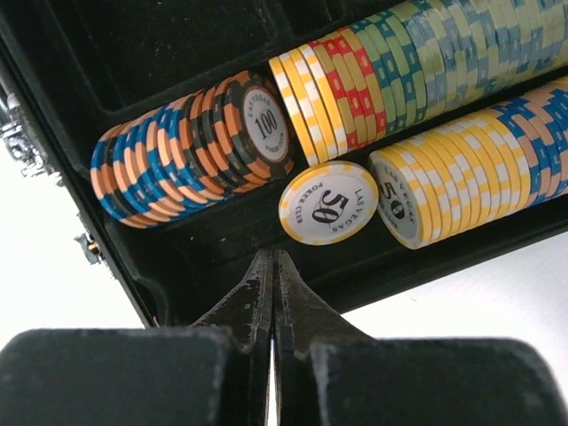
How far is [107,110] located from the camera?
139 millimetres

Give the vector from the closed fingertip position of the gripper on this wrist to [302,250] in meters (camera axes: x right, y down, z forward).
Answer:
(0.012, -0.001, 0.014)

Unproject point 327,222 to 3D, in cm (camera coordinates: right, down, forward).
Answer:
(1.7, 0.4, 14.9)

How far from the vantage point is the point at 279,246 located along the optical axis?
16.9cm

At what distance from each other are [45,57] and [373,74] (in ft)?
0.35

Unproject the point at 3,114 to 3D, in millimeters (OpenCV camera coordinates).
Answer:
(-116, -41, 155)

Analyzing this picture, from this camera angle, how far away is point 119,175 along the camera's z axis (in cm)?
12.7

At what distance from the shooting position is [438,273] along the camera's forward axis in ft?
0.47

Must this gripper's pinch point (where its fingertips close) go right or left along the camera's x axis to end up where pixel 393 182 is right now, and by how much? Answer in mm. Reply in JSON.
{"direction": "right", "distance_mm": 43}

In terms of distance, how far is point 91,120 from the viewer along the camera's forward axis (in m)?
0.14

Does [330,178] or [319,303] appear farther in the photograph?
[330,178]

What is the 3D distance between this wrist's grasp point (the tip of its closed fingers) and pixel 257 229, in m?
0.02

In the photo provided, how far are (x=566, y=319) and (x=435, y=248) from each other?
0.337 ft

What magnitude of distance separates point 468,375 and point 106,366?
0.098 ft

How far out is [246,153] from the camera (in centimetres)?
12.4

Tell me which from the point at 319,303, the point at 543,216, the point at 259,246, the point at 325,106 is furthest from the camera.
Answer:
the point at 259,246

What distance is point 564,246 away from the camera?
0.18 m

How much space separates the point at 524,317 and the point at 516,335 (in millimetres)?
11

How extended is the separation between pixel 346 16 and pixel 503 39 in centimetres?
5.0

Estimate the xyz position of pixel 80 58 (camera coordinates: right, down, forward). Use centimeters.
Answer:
(-7.3, -5.6, 13.5)

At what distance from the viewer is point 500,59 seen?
117 mm

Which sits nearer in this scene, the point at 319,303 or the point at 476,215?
the point at 319,303

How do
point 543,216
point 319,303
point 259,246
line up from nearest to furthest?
1. point 319,303
2. point 543,216
3. point 259,246

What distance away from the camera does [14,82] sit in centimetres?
12.1

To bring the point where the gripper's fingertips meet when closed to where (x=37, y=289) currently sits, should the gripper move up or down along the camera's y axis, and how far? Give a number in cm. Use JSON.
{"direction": "down", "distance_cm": 2.1}

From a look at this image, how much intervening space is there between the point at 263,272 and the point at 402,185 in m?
0.06
